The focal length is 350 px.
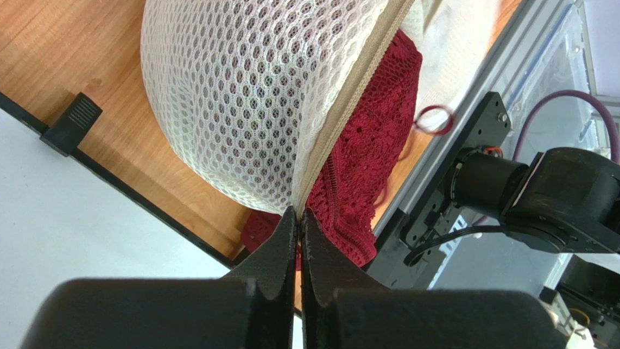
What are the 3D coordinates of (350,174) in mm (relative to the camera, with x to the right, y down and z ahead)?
(19, 0, 166)

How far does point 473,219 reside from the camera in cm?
45.2

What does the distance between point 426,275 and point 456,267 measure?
0.069 meters

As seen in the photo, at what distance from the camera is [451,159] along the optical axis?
1.233ft

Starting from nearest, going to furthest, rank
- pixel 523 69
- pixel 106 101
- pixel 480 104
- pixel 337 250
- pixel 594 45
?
1. pixel 337 250
2. pixel 106 101
3. pixel 480 104
4. pixel 523 69
5. pixel 594 45

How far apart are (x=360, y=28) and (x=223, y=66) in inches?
1.72

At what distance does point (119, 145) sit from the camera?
19.6cm

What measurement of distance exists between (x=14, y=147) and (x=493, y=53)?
43.6 cm

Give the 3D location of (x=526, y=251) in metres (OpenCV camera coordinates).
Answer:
(0.369, 0.131, 0.606)

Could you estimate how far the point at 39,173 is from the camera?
0.485 feet

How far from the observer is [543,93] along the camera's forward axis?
479mm

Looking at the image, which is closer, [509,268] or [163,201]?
[163,201]

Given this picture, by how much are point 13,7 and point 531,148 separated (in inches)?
22.32

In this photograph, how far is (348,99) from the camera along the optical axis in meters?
0.106

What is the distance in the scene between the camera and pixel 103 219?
0.551 ft

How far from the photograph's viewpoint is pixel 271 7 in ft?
0.343

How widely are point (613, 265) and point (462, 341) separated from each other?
1.159 ft

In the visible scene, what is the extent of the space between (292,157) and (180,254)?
0.396 ft

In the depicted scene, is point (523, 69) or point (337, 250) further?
point (523, 69)

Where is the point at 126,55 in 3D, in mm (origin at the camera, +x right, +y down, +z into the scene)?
(-99, -64, 186)

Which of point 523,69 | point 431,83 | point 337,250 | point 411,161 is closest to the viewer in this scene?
point 337,250

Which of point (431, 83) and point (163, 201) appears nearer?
point (163, 201)

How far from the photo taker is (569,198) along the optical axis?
0.937ft
